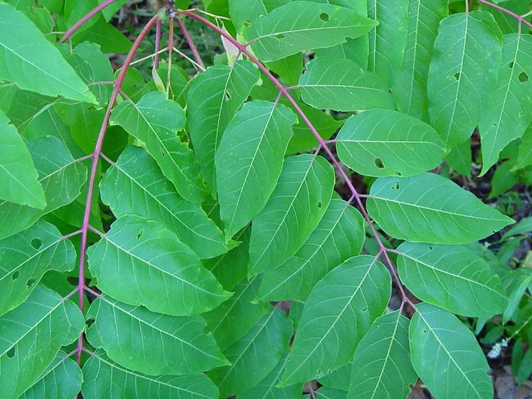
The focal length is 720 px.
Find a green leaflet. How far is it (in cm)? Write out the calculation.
Location: (153, 340)
Opposite edges: (86, 319), (227, 362)
Span in pixels = √((227 − 86)² + (362 − 319)²) = 147 px
Real span ≈ 9.5 cm
Distance = focal length × real span ÷ span in pixels = 720 × 9.5 ÷ 147 = 46.5 cm
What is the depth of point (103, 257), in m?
0.458
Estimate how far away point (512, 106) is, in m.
0.493
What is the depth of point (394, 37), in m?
0.485
